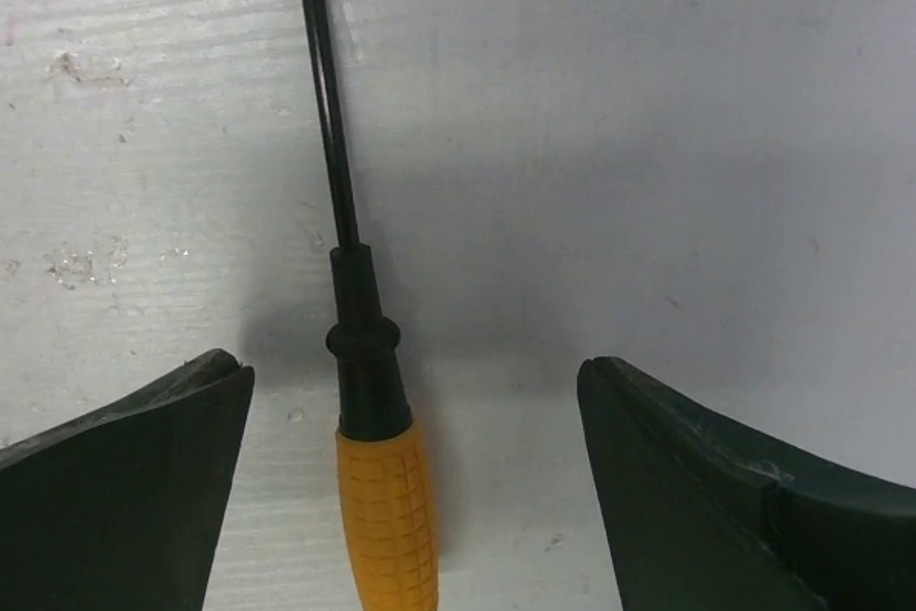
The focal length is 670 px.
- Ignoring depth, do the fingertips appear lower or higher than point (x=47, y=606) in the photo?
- higher
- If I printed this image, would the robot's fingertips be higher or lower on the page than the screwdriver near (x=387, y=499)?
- higher
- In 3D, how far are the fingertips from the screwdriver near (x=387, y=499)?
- 3.1 cm
